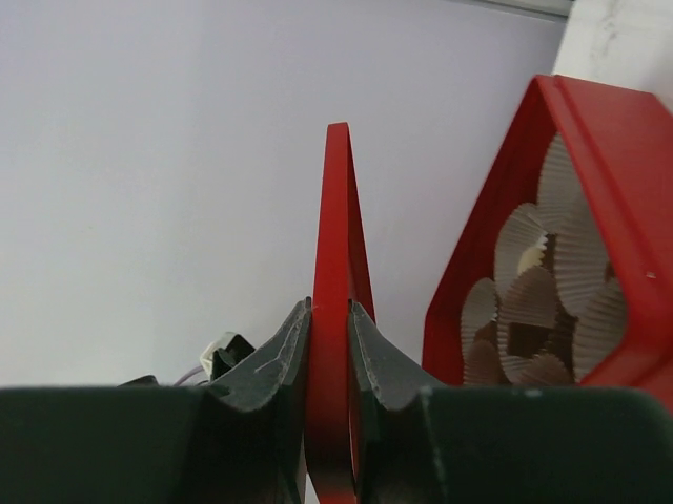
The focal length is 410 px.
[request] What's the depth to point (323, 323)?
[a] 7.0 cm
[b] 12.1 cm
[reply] b
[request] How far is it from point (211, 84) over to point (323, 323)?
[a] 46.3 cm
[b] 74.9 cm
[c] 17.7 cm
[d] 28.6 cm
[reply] a
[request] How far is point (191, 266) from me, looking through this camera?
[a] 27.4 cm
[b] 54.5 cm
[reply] b
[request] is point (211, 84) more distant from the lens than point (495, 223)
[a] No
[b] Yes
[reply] b
